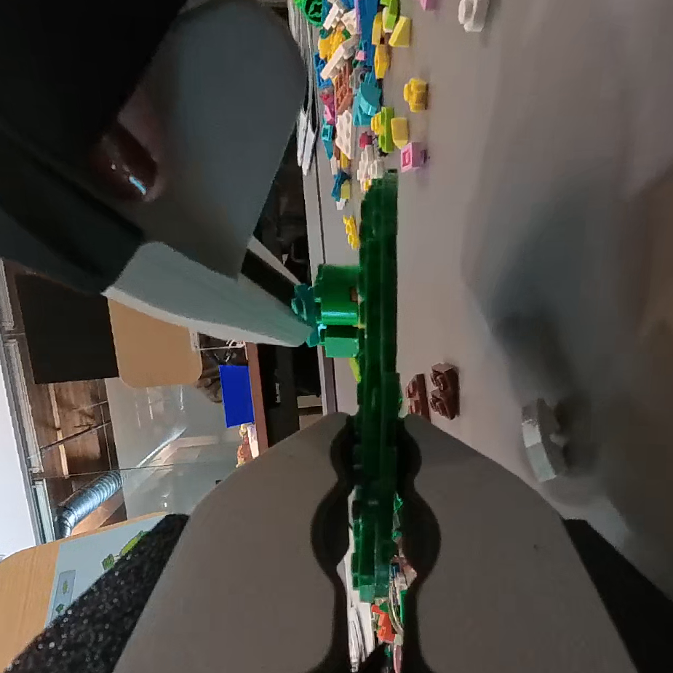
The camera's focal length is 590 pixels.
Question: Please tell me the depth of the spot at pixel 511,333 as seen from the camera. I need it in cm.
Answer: Close to 14.4cm.

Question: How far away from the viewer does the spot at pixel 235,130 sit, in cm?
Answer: Estimated at 12.3cm.

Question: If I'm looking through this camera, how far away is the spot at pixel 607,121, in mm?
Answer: Roughly 104mm.

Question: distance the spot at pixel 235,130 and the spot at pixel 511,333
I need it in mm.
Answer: 75mm

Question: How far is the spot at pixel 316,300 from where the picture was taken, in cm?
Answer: Close to 16.0cm.

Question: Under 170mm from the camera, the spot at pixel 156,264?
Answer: Yes

